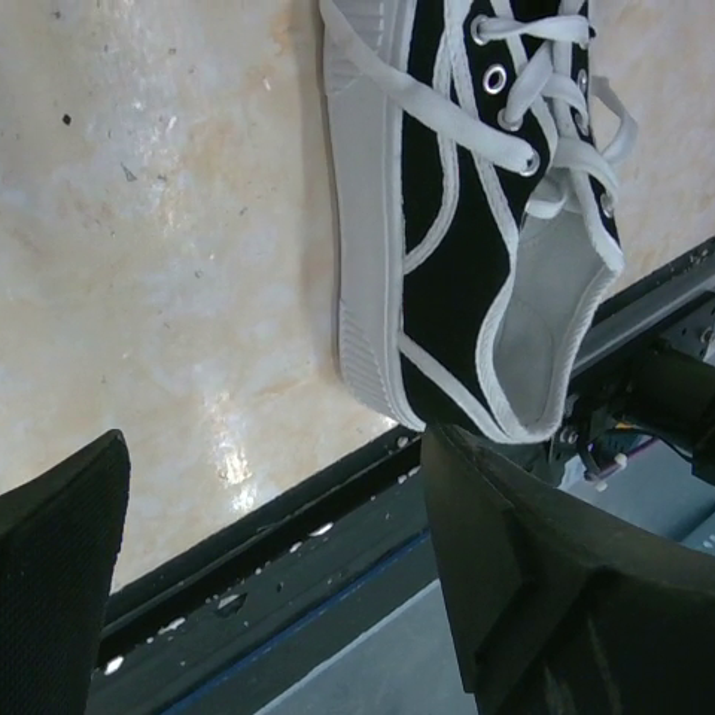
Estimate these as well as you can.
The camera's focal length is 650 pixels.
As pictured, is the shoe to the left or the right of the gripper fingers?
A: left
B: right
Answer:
B
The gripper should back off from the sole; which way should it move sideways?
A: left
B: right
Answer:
A
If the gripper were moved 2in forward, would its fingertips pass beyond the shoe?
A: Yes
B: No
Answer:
B
